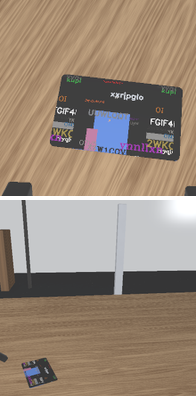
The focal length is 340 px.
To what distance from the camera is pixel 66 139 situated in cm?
22.2

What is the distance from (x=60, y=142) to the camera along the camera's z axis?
221 millimetres

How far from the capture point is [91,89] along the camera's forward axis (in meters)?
0.238

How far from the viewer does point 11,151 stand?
0.219 metres

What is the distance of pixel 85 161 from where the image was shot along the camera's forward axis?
0.216 m
